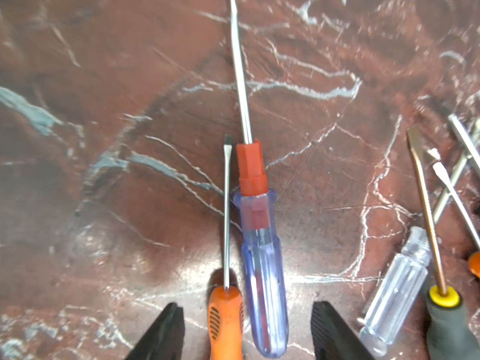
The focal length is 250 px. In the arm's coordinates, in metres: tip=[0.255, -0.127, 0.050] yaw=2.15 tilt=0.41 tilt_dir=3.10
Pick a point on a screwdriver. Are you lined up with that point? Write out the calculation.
Screwdriver: at (261, 250)
Going straight down, the gripper lands at: (230, 263)
Offset right in the image ≈ 0.015 m
Offset up in the image ≈ 0.010 m
Image right, in the arm's axes = (cos(yaw), sin(yaw)) = (cos(2.15), sin(2.15)) = (-0.547, 0.837)
Image up, in the arm's axes = (-sin(yaw), cos(yaw)) = (-0.837, -0.547)
Move = offset right × image right + offset up × image up = 0.015 × (-0.547, 0.837) + 0.010 × (-0.837, -0.547) = (-0.017, 0.007) m
New position = tip + move = (0.255, -0.127) + (-0.017, 0.007) = (0.238, -0.120) m
Distance to move = √((-0.017)² + 0.007²) = 0.018 m
Lined up (within 0.02 m)? 0.018 < 0.02, so yes
